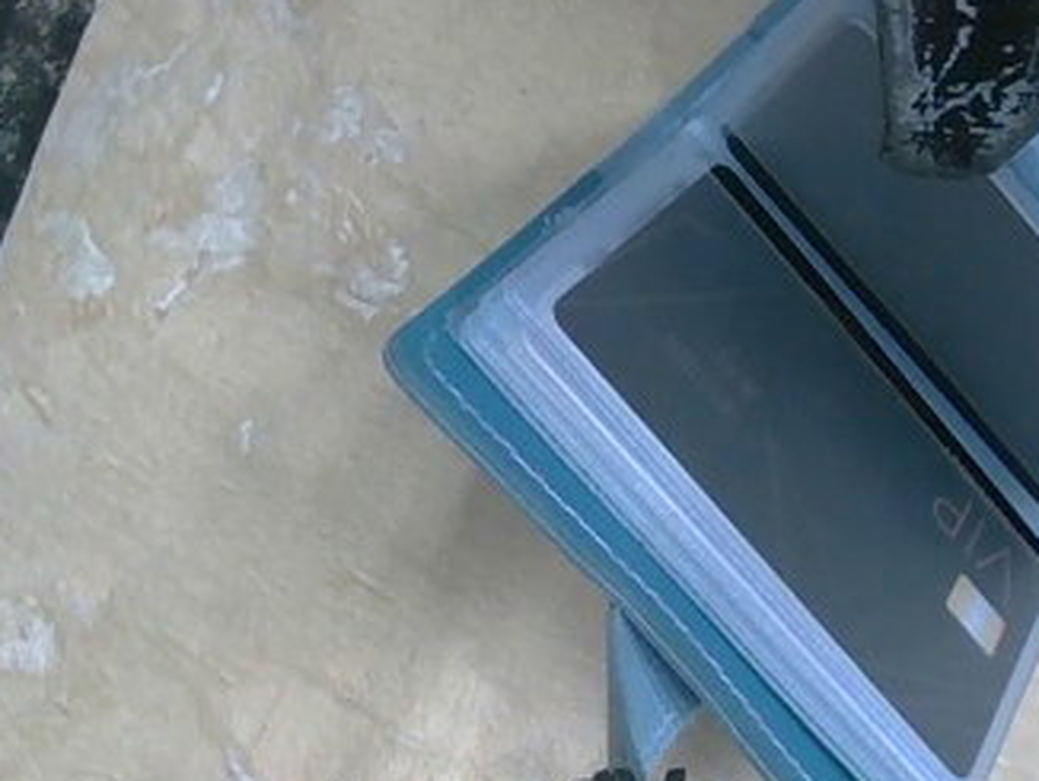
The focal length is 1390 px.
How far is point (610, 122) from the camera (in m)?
0.225
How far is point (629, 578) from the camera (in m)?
0.175
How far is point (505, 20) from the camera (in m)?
0.221
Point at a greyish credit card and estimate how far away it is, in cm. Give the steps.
Position in the image: (696, 320)
Edges: (629, 237), (1013, 676)
Size in pixels = √((1013 - 629)² + (676 - 237)²) = 583 px
Real size ≈ 8.6 cm
Distance = focal length × real size / size in pixels = 1390 × 8.6 / 583 = 20.5 cm
